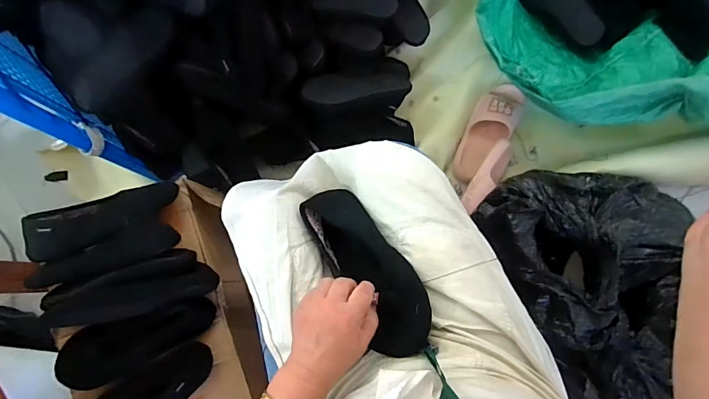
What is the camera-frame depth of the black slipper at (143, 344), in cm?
67.4
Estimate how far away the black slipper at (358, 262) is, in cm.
53.0
